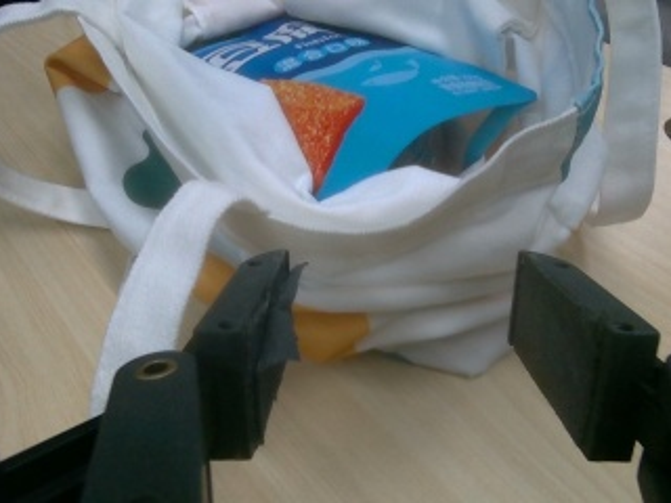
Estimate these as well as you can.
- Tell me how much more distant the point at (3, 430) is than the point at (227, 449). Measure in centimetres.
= 13.6
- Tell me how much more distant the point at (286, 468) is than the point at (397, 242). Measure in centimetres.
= 4.0
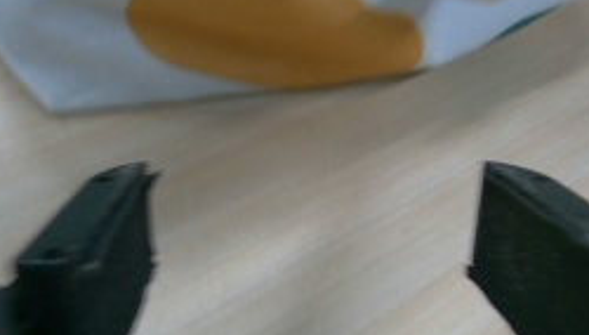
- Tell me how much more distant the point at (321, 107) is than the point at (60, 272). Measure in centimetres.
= 15.2
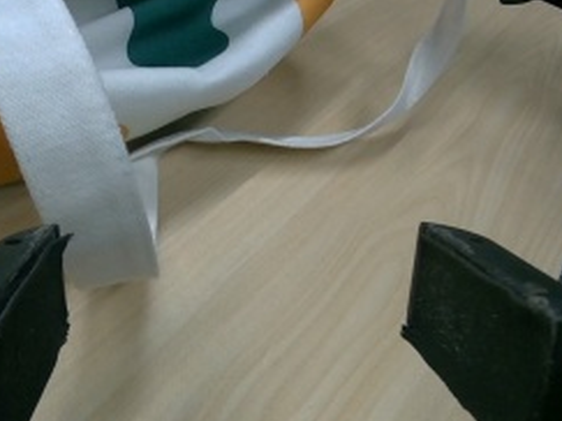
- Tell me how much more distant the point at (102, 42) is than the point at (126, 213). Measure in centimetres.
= 6.5
